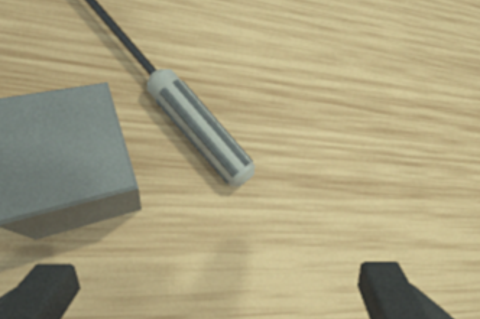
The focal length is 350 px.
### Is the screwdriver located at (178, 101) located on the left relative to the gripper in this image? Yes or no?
Yes.

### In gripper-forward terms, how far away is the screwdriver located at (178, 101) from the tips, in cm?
8.3 cm.

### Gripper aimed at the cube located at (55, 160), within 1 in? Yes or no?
No.

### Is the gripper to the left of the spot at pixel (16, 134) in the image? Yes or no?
No.

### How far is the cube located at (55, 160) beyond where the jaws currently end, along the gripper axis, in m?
0.030 m.

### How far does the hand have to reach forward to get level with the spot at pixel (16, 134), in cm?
3.3 cm.

